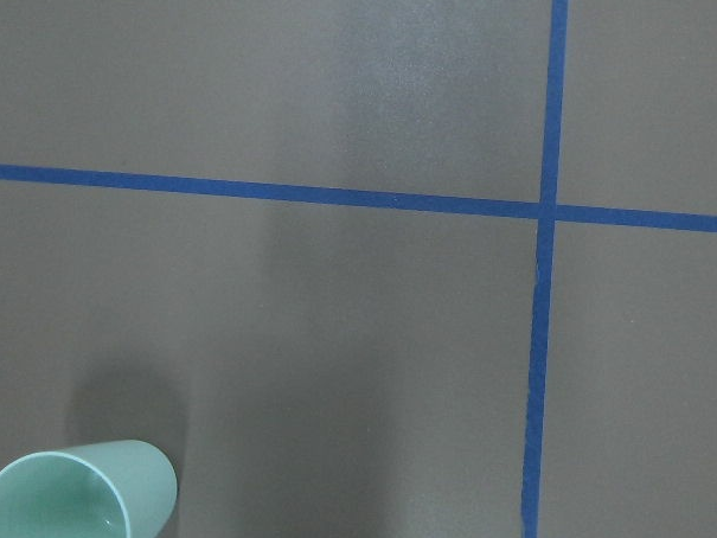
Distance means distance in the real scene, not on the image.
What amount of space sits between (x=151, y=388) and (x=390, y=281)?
0.527 ft

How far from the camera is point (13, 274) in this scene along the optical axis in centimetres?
34.7

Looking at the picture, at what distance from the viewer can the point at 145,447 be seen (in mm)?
314

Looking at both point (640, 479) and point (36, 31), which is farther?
point (36, 31)

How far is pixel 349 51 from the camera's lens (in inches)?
13.81

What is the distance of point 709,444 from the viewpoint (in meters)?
0.314

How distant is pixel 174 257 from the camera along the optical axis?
34.3 cm

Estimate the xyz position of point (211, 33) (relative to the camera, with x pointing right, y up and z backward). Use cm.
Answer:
(-9.6, 15.4, -35.7)

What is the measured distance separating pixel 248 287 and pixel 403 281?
0.096m

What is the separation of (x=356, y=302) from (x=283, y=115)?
5.03 inches

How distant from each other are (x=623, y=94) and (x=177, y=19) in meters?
0.289

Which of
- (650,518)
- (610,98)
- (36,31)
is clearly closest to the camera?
(650,518)

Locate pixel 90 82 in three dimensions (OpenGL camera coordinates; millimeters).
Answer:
(-175, 122, -358)

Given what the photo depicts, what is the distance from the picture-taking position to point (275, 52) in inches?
13.91

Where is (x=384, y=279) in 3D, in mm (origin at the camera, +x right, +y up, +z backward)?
(16, -6, -334)

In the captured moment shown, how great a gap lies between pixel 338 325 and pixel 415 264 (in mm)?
60

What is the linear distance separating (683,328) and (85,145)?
387 mm

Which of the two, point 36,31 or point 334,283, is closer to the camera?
point 334,283

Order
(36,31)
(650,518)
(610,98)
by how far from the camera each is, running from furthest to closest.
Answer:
(36,31), (610,98), (650,518)

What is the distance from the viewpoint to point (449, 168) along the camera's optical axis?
0.339 meters

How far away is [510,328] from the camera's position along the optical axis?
327mm

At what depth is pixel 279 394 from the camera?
33.0 cm

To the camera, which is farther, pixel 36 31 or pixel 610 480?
pixel 36 31
